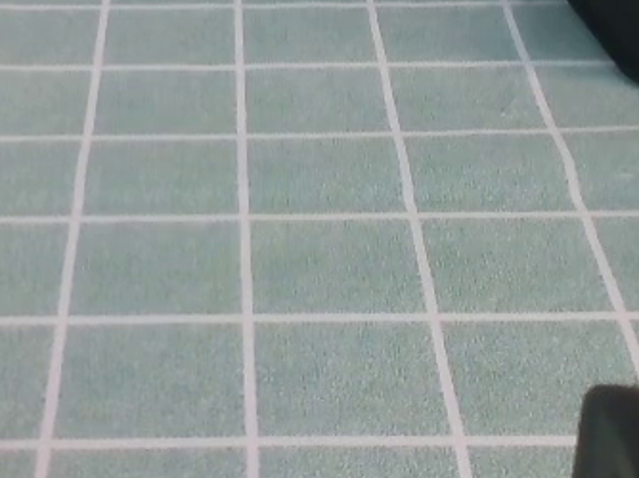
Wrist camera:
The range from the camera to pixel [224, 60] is 39.7 centimeters.
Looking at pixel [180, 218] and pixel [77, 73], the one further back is pixel [77, 73].
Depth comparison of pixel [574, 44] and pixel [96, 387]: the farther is pixel [574, 44].
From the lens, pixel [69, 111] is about 37.5 centimeters away.
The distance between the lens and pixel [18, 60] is 39.7 centimeters.
